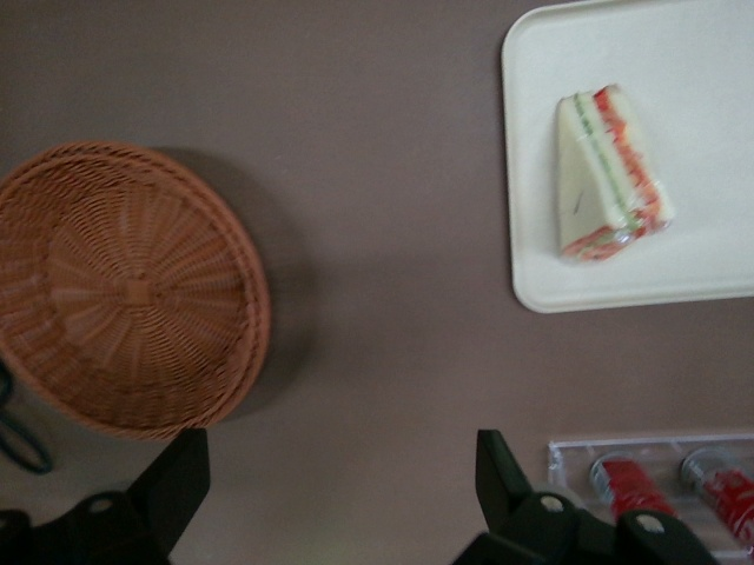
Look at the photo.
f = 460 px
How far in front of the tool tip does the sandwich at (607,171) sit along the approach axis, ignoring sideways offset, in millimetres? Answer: Approx. 215 mm.
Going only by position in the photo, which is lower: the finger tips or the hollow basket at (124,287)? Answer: The finger tips are lower in the photo.
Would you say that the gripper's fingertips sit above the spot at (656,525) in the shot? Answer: Yes.
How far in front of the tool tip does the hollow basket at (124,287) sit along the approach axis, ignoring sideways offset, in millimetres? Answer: Approx. 308 mm.
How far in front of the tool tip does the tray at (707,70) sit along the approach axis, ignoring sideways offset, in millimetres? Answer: Approx. 256 mm.
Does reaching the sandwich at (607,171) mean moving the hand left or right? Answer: Right, that's it.
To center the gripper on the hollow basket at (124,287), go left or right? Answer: Confirmed: left.
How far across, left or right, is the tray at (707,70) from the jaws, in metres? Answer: About 0.29 m to the right.
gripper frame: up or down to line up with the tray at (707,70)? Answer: Shift up.
